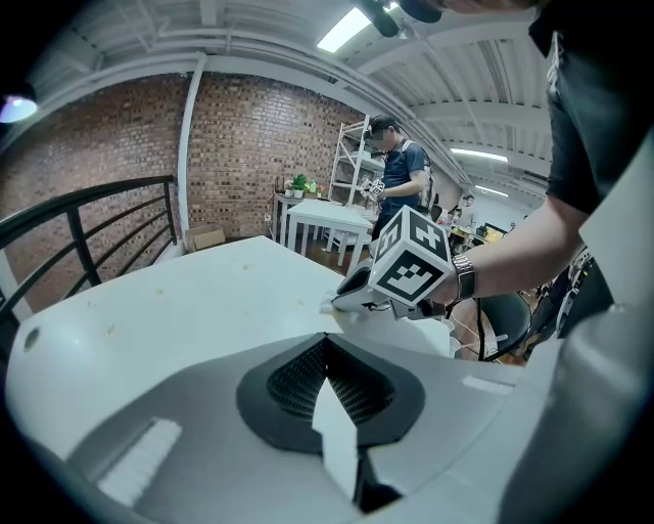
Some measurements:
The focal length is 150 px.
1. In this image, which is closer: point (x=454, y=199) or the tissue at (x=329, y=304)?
The tissue at (x=329, y=304).
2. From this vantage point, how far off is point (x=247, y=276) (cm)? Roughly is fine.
31 cm.
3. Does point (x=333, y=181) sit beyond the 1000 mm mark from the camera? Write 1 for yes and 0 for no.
1
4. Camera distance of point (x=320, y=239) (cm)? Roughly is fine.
273 cm.
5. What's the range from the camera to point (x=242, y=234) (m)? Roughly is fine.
2.15 m.
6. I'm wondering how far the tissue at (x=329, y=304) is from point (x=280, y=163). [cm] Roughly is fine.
229 cm.
